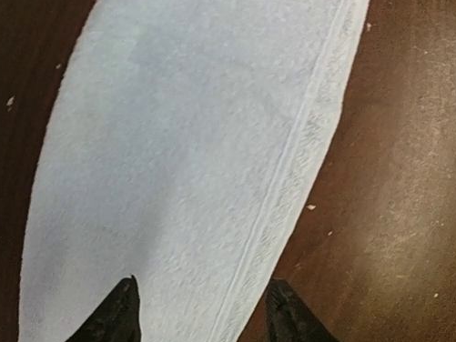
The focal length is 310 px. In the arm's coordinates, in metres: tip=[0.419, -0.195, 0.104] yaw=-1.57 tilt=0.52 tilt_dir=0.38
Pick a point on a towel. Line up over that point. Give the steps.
Towel: pixel (192, 126)
Where the gripper would land: (232, 230)
Offset right in the image ~ -0.025 m
Offset up in the image ~ 0.064 m
Image right, in the arm's axes = (cos(yaw), sin(yaw)) = (cos(-1.57), sin(-1.57)) = (0.001, -1.000)
Image up, in the arm's axes = (-sin(yaw), cos(yaw)) = (1.000, 0.001)
Move = offset right * image right + offset up * image up = -0.025 * (0.001, -1.000) + 0.064 * (1.000, 0.001) = (0.064, 0.025) m
New position = tip + move = (0.419, -0.195) + (0.064, 0.025) = (0.483, -0.170) m
Distance to move = sqrt(0.064**2 + 0.025**2) = 0.069 m
Lined up before moving (within 0.02 m)? 0.069 >= 0.02, so no
